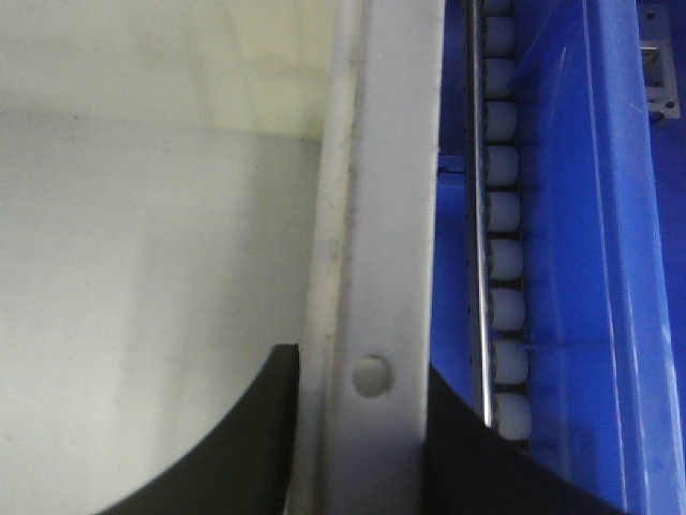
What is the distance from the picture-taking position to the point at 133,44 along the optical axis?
0.240m

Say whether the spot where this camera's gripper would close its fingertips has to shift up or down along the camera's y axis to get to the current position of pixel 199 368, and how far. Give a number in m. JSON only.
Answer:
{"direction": "down", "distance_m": 0.036}

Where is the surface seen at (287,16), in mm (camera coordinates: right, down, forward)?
(-22, -92, 212)

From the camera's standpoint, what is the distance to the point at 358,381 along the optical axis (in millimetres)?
82

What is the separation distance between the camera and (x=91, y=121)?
1.032 feet

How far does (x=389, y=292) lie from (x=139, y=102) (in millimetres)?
252

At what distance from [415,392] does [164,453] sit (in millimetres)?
227

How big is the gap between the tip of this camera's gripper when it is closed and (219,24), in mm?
166

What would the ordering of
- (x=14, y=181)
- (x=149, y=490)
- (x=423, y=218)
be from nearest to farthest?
(x=149, y=490) → (x=423, y=218) → (x=14, y=181)

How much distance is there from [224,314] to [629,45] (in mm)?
244

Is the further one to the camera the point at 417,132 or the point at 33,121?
the point at 33,121

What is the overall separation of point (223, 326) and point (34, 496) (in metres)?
0.122

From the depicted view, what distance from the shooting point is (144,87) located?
0.905 ft

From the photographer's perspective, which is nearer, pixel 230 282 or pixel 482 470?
pixel 482 470

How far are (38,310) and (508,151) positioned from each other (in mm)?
321

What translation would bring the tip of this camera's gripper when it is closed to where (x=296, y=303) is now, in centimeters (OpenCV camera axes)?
(-2.6, 0.3, 17.3)

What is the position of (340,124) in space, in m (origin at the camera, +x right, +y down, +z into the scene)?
(0.000, -0.021, 0.094)

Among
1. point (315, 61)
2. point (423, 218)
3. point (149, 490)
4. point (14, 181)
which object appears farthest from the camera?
point (14, 181)

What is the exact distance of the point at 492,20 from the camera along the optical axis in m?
0.404

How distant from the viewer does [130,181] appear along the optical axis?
1.002ft

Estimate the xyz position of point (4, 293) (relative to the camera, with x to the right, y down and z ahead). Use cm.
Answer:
(-18.1, 2.6, 28.5)

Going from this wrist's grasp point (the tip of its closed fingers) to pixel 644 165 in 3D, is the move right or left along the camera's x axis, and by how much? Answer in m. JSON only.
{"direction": "right", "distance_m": 0.134}

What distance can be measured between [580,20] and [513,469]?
0.269 m

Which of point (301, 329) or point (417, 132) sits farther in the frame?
point (301, 329)

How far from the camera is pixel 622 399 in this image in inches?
8.45

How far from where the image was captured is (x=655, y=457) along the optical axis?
20.4 centimetres

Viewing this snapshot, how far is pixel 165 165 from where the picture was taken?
12.13 inches
